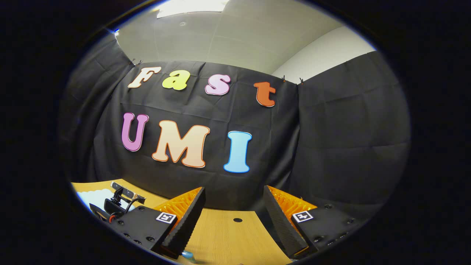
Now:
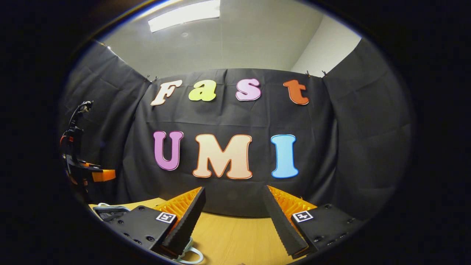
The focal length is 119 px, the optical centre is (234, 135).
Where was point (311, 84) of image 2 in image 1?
[283, 88]
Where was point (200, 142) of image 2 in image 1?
[162, 127]
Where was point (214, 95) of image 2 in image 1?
[185, 85]
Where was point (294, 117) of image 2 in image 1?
[255, 117]
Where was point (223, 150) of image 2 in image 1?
[181, 137]
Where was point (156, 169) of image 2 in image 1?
[121, 149]
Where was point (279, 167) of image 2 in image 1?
[231, 161]
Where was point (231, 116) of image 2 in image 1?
[195, 107]
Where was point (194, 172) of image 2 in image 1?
[153, 155]
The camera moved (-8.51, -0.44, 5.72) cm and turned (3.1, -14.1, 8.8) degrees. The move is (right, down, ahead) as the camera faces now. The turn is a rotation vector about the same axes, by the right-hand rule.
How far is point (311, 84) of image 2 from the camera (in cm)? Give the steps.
In image 1: (283, 88)
Lens distortion: too large to triangulate
Depth by eye ~ 85.2 cm
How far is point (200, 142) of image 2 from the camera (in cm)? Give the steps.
In image 1: (162, 127)
Lens distortion: too large to triangulate
Depth by eye ~ 74.1 cm
